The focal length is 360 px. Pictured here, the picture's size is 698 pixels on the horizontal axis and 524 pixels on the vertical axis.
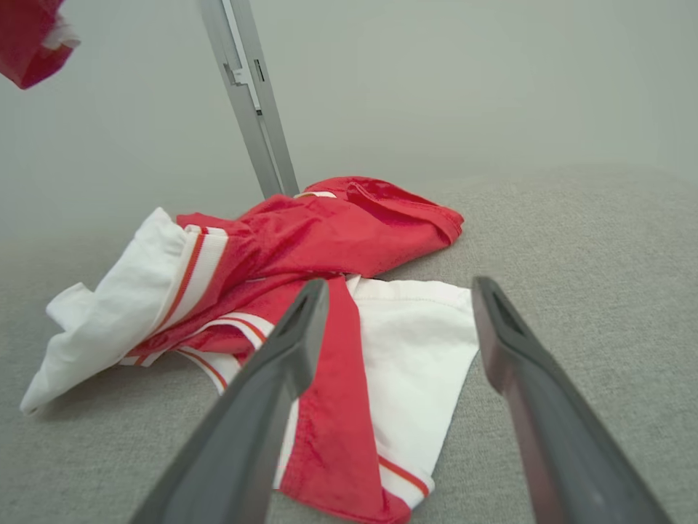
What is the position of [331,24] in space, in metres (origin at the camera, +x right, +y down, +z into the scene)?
(-0.028, -0.394, 0.594)

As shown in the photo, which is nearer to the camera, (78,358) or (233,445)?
(233,445)

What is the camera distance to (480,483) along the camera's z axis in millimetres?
155

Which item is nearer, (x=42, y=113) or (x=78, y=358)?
(x=78, y=358)

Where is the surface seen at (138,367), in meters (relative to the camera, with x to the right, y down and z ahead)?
(-0.135, 0.068, 0.245)

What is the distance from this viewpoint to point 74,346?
0.186m

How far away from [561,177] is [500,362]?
39.1 centimetres

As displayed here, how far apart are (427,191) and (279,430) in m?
0.364

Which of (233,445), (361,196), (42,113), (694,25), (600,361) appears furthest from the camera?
(42,113)

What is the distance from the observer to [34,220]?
83.6 cm

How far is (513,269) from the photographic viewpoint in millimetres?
261

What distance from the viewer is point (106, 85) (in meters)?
0.672

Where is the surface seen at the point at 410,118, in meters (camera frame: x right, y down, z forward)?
(0.117, -0.271, 0.671)

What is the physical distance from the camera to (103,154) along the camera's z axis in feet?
2.444

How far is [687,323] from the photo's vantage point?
0.196 meters

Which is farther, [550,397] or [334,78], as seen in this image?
[334,78]

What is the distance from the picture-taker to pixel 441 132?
68.2 centimetres

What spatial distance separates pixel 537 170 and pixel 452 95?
30.3cm

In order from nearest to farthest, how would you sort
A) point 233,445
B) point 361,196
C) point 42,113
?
point 233,445 < point 361,196 < point 42,113

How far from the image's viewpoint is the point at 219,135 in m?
0.712

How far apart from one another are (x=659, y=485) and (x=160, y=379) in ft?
0.880

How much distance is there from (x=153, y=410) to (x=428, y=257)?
0.693 ft

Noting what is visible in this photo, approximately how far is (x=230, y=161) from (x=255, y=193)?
0.250ft
